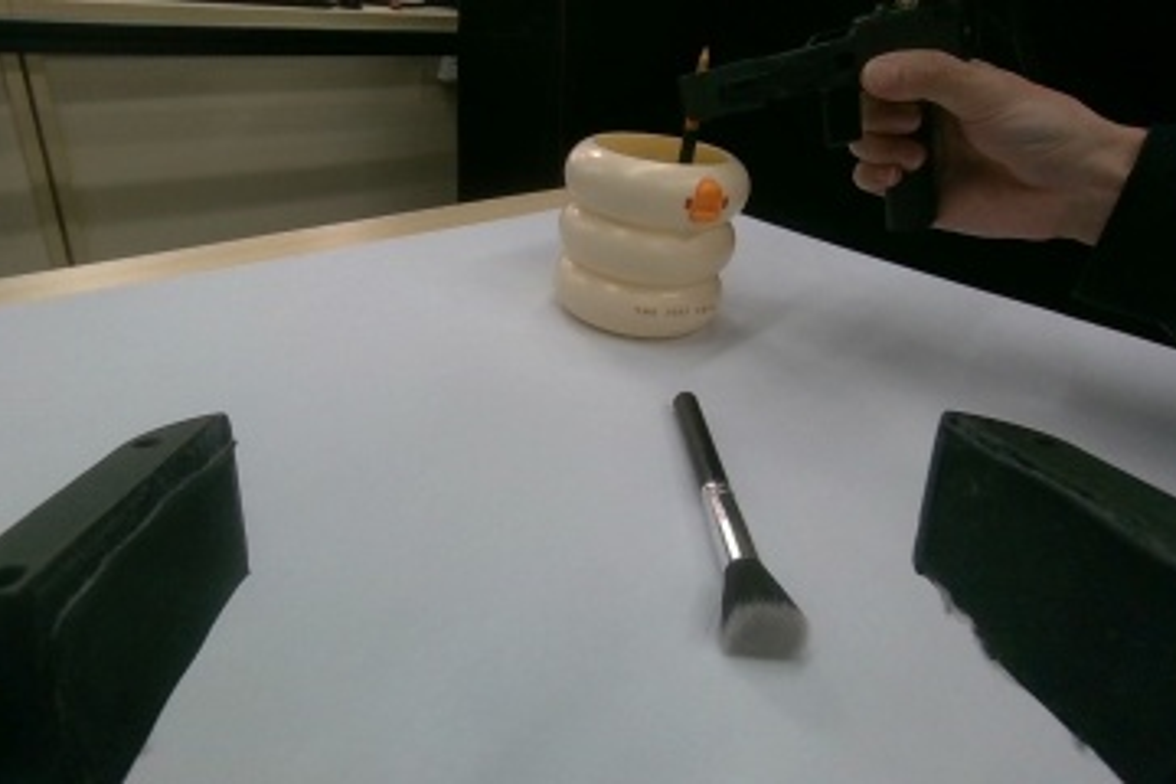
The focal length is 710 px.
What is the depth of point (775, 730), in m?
0.193
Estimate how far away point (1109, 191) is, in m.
0.311
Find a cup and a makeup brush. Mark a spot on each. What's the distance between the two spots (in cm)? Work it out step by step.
Cup: pixel (648, 236), depth ~ 37.1 cm
Makeup brush: pixel (762, 619), depth ~ 20.8 cm
Difference across the image ~ 14.8 cm
Depth difference = 37.1 - 20.8 = 16.3 cm
Distance = sqrt(difference across the image**2 + depth difference**2) = sqrt(14.8**2 + 16.3**2) = 22.0 cm
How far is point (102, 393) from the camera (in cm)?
30.9
